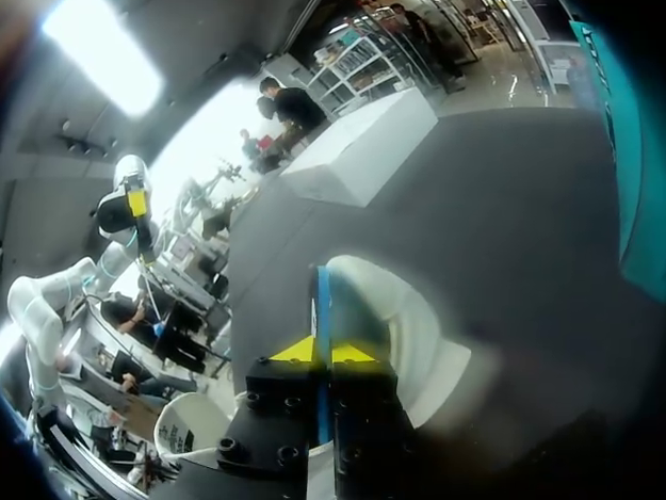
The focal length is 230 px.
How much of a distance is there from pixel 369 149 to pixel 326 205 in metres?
0.187

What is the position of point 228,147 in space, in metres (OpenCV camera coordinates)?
(-2.003, -2.000, 3.707)

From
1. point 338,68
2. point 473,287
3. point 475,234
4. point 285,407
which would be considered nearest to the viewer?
point 285,407

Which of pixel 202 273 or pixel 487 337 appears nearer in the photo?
pixel 487 337

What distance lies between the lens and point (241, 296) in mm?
537

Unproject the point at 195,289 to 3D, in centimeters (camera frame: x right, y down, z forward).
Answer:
(-128.5, 36.4, 180.5)

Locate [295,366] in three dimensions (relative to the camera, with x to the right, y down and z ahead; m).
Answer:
(-0.014, 0.043, 0.076)

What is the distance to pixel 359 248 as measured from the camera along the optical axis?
0.323 meters

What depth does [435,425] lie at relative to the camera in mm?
115

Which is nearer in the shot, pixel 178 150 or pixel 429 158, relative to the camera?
pixel 429 158

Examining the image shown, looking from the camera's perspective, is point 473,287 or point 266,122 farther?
point 266,122

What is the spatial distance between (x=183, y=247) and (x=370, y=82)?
415.8 cm

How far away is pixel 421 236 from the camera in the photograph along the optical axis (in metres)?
0.253

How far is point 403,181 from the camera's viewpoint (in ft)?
1.156

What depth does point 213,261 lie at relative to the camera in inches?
124.65

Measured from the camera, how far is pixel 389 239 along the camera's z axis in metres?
0.291

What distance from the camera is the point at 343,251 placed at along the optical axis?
348 millimetres

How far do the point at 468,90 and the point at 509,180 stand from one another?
3.389 metres

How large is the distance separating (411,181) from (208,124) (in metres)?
4.609

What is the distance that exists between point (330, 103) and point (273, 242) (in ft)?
16.250

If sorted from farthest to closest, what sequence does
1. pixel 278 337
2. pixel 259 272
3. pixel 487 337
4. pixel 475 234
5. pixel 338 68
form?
pixel 338 68
pixel 259 272
pixel 278 337
pixel 475 234
pixel 487 337

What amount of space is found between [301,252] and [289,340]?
7.81 inches

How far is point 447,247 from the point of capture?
0.708 ft
